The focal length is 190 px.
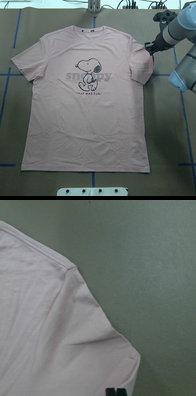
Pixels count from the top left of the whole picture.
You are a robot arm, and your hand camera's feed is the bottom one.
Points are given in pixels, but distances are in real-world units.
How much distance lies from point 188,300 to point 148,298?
0.04m

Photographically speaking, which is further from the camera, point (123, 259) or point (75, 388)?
point (123, 259)

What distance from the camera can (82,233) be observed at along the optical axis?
0.26m

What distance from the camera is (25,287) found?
0.809 ft

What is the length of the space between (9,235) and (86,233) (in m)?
0.11

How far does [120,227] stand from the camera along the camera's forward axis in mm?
254

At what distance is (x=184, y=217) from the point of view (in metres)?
0.25

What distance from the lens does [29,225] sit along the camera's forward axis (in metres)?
0.27

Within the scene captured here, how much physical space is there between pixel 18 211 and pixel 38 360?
0.22 m

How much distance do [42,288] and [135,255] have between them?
5.00 inches

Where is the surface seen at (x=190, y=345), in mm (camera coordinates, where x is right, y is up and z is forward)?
(101, -52, 205)

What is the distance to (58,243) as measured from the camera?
0.849 feet

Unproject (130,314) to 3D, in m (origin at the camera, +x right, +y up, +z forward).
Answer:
(0.039, -0.020, 0.222)

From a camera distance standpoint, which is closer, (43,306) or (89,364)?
(89,364)

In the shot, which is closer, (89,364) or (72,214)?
(89,364)

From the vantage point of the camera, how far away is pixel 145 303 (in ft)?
0.73

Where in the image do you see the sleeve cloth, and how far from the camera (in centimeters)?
(50, 334), 22.6 centimeters

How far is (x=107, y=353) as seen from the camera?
21.3 centimetres
